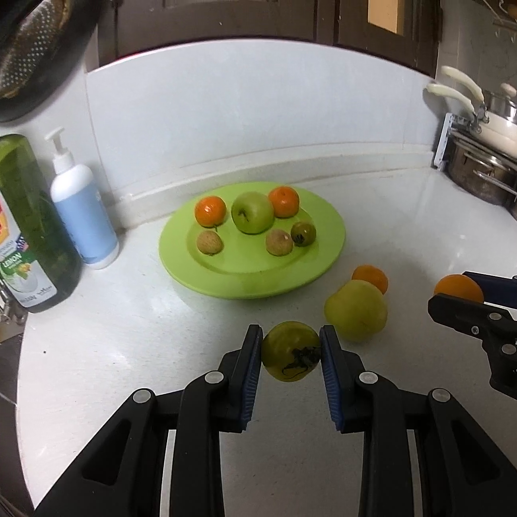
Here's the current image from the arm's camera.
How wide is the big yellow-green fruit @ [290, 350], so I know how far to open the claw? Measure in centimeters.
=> about 2.9 centimeters
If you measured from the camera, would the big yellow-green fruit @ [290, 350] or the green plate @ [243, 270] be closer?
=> the big yellow-green fruit
